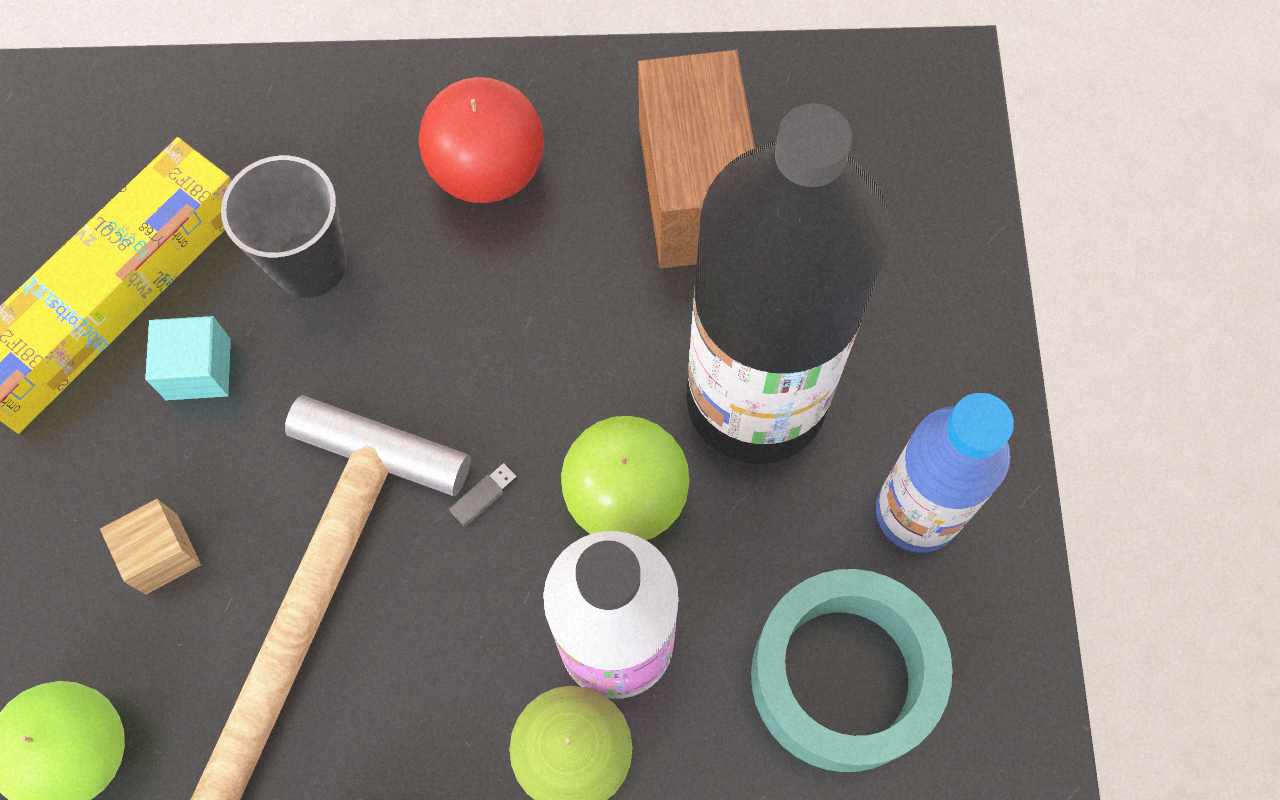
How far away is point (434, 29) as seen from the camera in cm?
194.8

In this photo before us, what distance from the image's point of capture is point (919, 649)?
0.744 meters

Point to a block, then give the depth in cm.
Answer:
(150, 547), 77.4 cm

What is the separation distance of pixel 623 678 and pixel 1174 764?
3.709 ft

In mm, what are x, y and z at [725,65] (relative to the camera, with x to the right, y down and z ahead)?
(53, -206, 830)

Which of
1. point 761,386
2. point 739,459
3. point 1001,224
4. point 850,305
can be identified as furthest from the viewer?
point 1001,224

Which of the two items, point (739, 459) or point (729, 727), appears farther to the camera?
point (739, 459)

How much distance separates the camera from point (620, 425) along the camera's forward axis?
770 mm

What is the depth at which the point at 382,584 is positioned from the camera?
80.2 centimetres

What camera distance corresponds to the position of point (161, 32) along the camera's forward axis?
194.9cm

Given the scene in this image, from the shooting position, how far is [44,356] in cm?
80.8

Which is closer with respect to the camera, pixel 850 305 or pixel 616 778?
pixel 850 305

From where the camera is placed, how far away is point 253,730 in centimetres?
75.1

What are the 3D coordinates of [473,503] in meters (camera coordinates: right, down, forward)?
(-0.100, 0.062, 0.811)

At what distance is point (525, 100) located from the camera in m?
0.850

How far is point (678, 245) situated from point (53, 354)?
38.5cm

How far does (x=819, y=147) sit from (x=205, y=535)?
18.33 inches

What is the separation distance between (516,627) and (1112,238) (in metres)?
1.305
